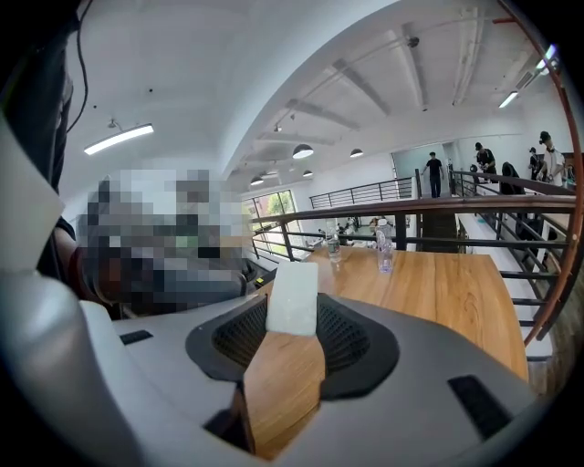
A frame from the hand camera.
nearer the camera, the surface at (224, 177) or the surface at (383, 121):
the surface at (224, 177)
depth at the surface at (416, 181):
3.53 meters
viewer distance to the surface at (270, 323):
0.10 meters
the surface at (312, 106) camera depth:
2.84 meters
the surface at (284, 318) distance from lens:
0.10 meters
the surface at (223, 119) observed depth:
1.89 meters
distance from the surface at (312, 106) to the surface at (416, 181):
3.99 meters
